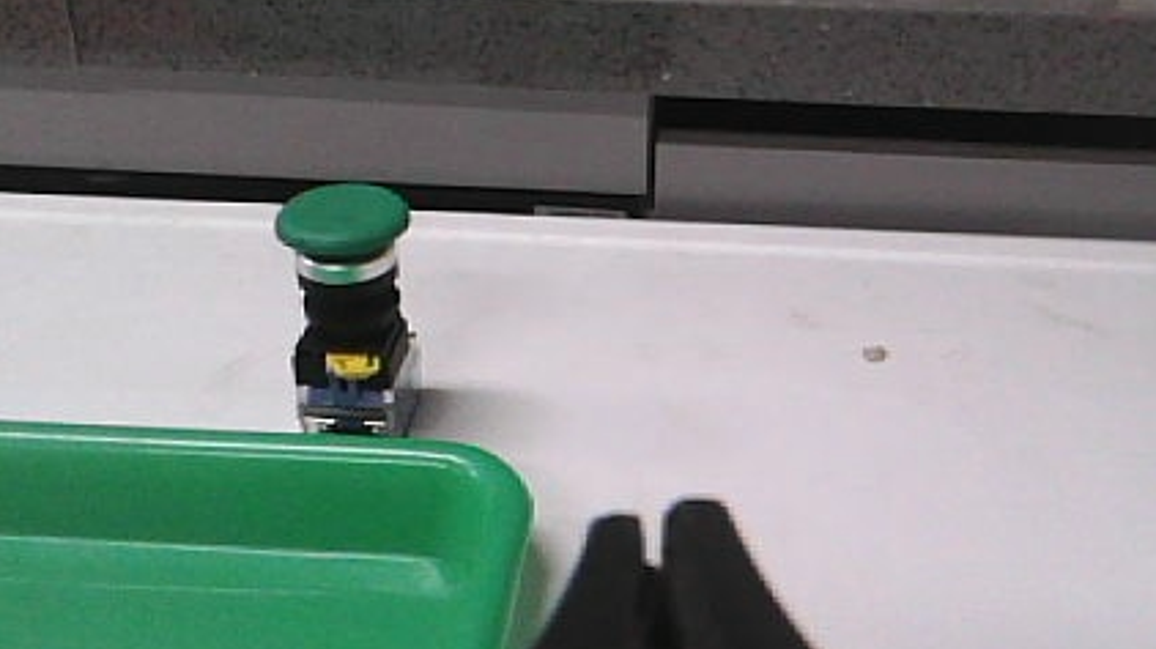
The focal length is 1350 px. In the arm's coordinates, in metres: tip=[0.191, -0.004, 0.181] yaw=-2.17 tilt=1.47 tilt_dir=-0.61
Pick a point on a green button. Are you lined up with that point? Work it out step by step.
Green button: pixel (346, 220)
Going straight down, the gripper lands: below the image
Gap right in the image ≈ -0.089 m
Gap up in the image ≈ 0.259 m
Image right, in the arm's axes = (cos(yaw), sin(yaw)) = (cos(-2.17), sin(-2.17)) = (-0.564, -0.826)
Image up, in the arm's axes = (-sin(yaw), cos(yaw)) = (0.826, -0.564)
Move = gap right · image right + gap up · image up = -0.089 · (-0.564, -0.826) + 0.259 · (0.826, -0.564) = (0.264, -0.073) m
Target = tip + move = (0.191, -0.004) + (0.264, -0.073) = (0.455, -0.077) m
Length of the move = √(0.264² + (-0.073)²) = 0.274 m
Lined up (within 0.02 m)? 0.274 ≥ 0.02, so no
